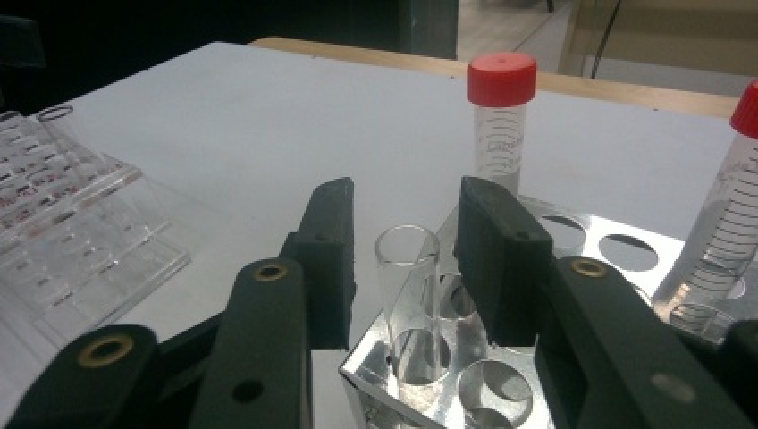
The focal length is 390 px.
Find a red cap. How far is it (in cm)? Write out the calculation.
Location: (503, 70)
Endpoints: (469, 79), (535, 79)
Size in pixels = 535 - 469 = 66 px
True size ≈ 2.0 cm
Distance from the camera = focal length · true size / size in pixels = 390 · 2.0 / 66 = 11.8 cm
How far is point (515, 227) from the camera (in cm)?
8.0
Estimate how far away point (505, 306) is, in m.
0.081
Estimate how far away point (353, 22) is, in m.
1.418
